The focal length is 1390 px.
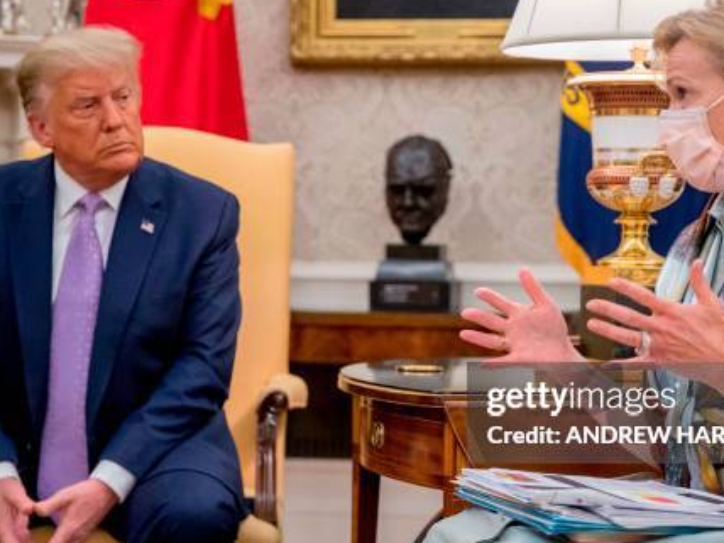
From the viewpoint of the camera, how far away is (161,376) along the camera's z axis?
284 cm

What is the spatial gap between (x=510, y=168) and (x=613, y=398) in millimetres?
2383

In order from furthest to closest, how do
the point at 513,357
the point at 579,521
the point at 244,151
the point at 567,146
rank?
the point at 567,146
the point at 244,151
the point at 513,357
the point at 579,521

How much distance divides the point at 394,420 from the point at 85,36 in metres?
1.01

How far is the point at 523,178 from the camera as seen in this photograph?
448 cm

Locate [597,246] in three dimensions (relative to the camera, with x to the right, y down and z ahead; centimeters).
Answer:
(68, -7, 399)

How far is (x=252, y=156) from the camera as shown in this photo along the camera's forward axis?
132 inches

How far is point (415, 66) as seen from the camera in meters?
4.47

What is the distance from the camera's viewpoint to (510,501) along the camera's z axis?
1886 millimetres

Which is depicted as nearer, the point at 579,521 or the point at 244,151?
the point at 579,521

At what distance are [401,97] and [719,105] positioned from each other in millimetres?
2463

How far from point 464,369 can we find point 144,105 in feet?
5.44

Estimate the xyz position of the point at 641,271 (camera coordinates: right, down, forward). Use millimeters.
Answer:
(594, 0, 2953)

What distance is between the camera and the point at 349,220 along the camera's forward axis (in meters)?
4.54

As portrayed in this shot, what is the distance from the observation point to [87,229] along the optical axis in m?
2.87

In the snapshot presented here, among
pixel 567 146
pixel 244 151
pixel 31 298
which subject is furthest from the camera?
pixel 567 146

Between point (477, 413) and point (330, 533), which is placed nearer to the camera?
point (477, 413)

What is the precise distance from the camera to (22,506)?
258 centimetres

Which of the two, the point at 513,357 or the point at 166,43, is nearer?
the point at 513,357

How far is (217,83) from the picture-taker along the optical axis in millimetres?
4207

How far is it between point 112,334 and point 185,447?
0.88ft

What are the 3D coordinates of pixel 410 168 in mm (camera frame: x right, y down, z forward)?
(144, -307, 4158)

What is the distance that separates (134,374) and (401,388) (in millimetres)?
547
